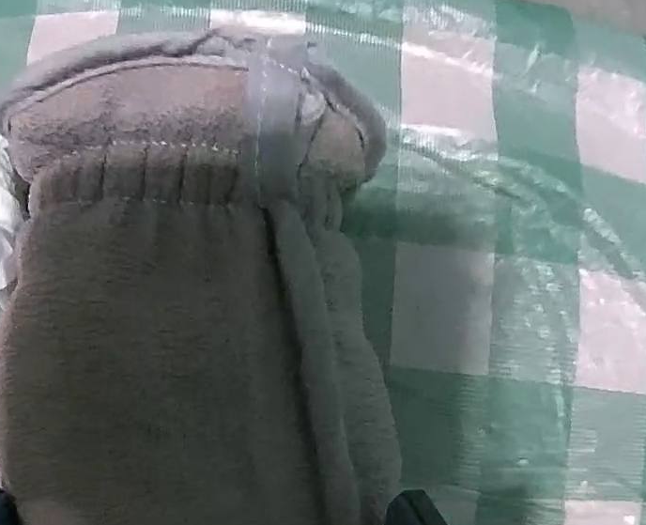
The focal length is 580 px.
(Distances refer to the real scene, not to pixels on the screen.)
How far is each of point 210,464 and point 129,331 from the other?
3.0 centimetres

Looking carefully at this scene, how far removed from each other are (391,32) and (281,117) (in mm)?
79

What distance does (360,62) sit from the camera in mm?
172

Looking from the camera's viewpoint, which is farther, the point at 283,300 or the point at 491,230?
the point at 491,230

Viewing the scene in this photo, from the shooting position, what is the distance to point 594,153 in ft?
0.57

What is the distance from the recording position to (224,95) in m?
0.11

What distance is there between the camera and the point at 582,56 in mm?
174

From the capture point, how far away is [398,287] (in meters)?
0.16

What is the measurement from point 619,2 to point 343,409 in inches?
34.12

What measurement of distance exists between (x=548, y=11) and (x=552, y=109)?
0.117 feet

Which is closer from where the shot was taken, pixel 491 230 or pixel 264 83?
pixel 264 83

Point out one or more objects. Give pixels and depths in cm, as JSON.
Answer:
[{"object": "grey fleece mitten", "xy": [191, 401], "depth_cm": 10.5}]

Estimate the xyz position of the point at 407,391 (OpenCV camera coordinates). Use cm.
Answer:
(2.4, 3.4, 15.6)

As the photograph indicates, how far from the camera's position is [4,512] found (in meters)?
0.09

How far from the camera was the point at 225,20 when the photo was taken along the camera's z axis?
0.17 metres

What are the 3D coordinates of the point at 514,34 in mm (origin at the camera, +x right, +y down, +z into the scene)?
(65, -75, 173)

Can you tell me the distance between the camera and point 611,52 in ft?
0.57

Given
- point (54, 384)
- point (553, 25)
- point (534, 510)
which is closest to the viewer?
point (54, 384)
